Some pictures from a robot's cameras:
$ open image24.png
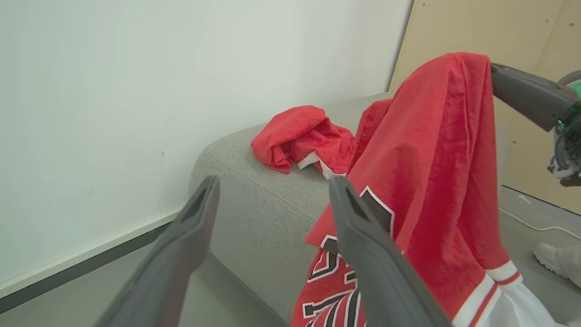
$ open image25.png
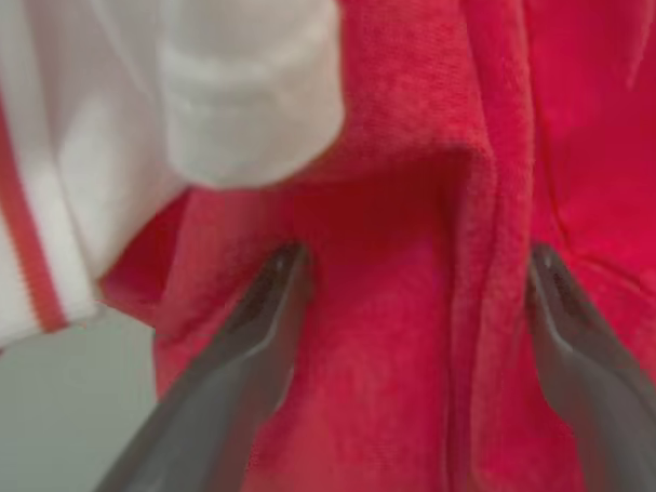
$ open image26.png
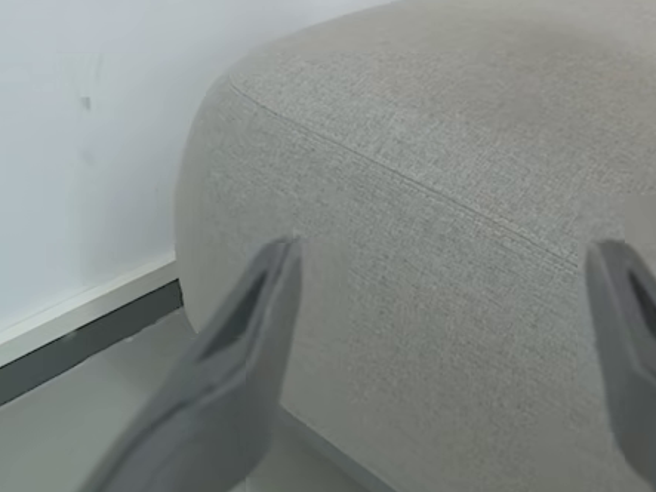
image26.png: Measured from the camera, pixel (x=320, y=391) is 19 in away.
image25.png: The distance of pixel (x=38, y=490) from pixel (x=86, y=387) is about 4 in.
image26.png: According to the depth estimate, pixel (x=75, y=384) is 27 in from the camera.
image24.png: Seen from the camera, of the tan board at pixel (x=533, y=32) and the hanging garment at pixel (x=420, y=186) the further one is the tan board.
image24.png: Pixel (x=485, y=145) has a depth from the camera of 8 in.
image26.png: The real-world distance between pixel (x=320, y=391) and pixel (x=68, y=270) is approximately 11 in.
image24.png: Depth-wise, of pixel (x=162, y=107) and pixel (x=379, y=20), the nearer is pixel (x=162, y=107).
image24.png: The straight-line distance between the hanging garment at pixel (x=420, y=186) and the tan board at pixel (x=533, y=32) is 57 in.
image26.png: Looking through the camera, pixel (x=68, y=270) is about 26 in away.
